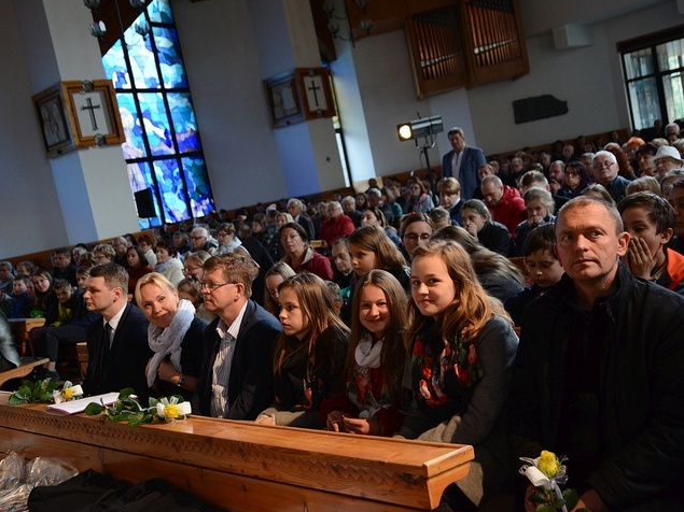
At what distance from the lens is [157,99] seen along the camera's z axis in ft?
47.7

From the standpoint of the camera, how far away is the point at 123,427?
2848mm

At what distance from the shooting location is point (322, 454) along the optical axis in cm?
202

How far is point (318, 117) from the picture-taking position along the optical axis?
556 inches

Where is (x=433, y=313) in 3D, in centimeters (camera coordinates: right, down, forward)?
(31, 20, 253)

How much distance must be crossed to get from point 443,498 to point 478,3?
13.7m

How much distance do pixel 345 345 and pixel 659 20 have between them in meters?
13.3

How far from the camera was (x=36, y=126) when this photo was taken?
11728mm

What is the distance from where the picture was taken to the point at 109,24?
42.3 feet

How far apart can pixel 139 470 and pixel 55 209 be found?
32.6ft

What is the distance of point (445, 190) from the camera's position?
6956mm

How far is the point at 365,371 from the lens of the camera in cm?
292

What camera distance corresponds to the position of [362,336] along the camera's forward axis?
2952 mm

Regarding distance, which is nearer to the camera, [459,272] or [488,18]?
[459,272]

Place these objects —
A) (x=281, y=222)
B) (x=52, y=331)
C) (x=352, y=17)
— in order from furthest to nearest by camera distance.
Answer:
(x=352, y=17) > (x=281, y=222) > (x=52, y=331)

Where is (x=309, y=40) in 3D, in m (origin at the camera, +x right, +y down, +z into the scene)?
(-0.62, -4.14, 14.12)

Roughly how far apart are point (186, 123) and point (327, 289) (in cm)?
1254

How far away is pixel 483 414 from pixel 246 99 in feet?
43.8

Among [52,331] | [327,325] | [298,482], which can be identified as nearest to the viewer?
[298,482]

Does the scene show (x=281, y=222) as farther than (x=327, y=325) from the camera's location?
Yes

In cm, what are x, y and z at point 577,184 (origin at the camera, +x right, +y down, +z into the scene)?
(229, -69, 716)

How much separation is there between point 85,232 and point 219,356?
335 inches

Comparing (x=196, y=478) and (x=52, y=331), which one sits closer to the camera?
(x=196, y=478)
